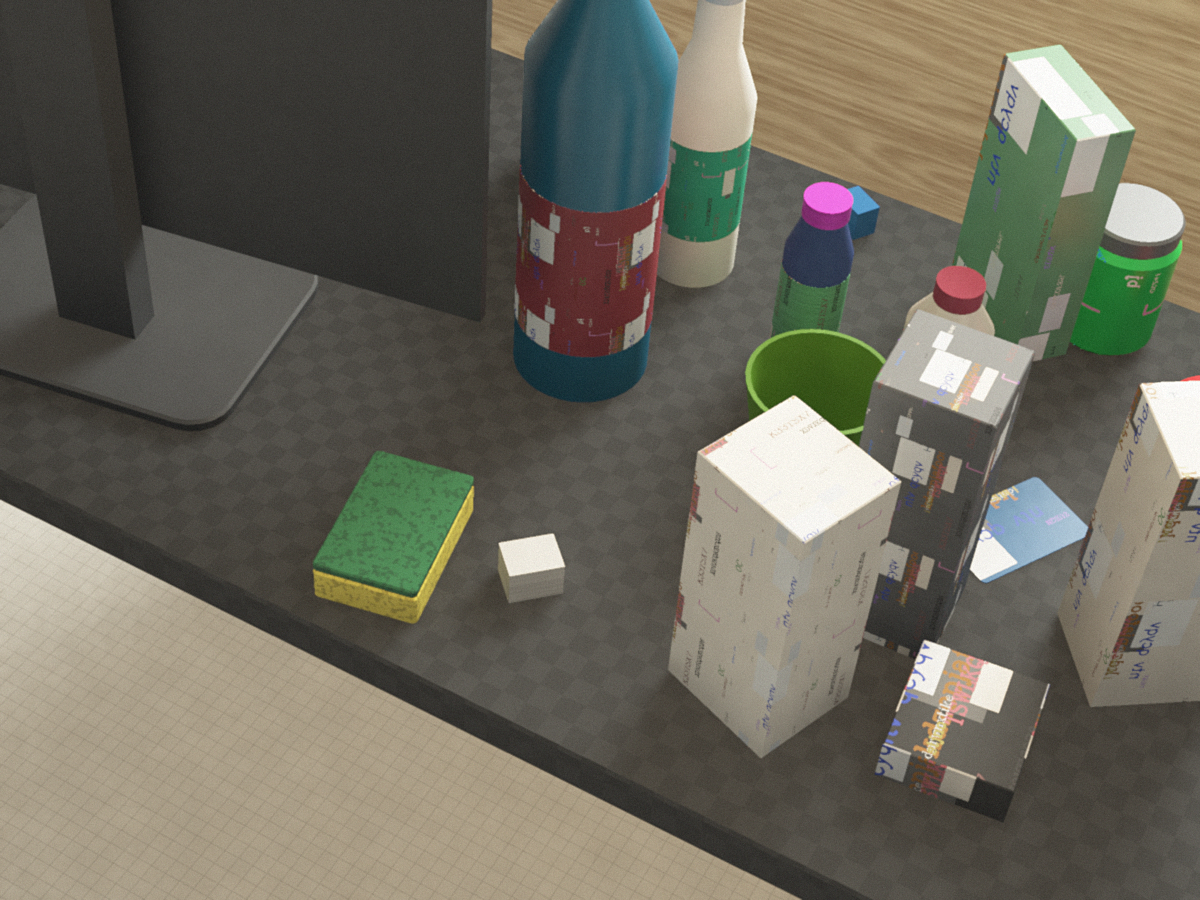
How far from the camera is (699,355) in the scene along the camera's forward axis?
1.284 m

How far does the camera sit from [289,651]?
212.4cm

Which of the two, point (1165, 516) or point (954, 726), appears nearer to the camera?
point (1165, 516)

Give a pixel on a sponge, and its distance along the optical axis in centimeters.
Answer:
(394, 536), 112.0 centimeters

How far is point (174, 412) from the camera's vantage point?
3.956ft

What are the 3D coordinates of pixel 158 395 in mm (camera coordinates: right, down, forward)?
(-275, -34, 1215)

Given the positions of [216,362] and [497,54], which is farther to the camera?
[497,54]

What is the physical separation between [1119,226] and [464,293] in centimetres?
42.4

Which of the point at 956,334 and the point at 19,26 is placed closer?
the point at 956,334

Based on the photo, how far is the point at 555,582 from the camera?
3.697 ft

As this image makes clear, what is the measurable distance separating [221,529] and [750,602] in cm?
34.0

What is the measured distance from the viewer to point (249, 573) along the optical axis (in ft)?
3.715

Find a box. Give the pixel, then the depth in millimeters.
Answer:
(779,572), 964 millimeters

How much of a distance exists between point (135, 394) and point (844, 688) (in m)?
0.475

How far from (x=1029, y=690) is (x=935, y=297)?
250 mm

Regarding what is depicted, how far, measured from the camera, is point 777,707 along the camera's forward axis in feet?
3.395

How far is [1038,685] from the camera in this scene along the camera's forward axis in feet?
3.518

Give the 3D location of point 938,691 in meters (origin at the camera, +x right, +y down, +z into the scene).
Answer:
(0.185, 0.132, 1.065)

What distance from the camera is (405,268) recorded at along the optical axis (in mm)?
1160
